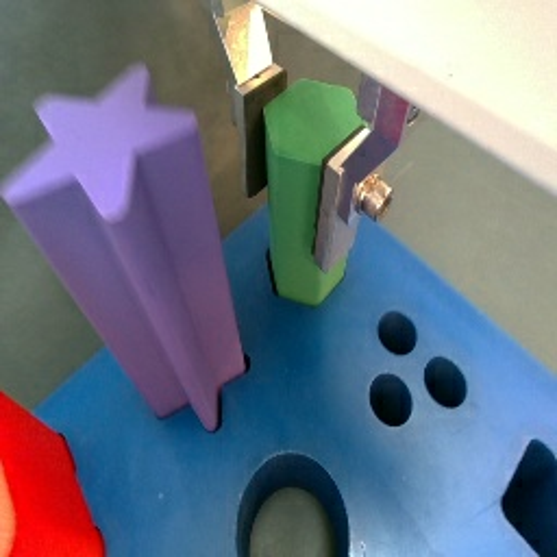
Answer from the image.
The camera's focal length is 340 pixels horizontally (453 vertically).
Say the depth of the point at column 510, row 492. [cm] Answer: 16.6 centimetres.
Say the depth of the point at column 364, row 405. [cm] Answer: 15.0 centimetres.
Say the depth of the point at column 35, row 468. [cm] Answer: 11.5 centimetres.
Say the depth of the point at column 205, row 90. [cm] Answer: 23.9 centimetres.
Say the depth of the point at column 46, row 77. [cm] Answer: 18.6 centimetres.
Say the depth of the point at column 242, row 355. [cm] Answer: 15.4 centimetres.
What's the distance to the point at column 416, row 464 from the camera position? [cm] Answer: 13.8 centimetres.
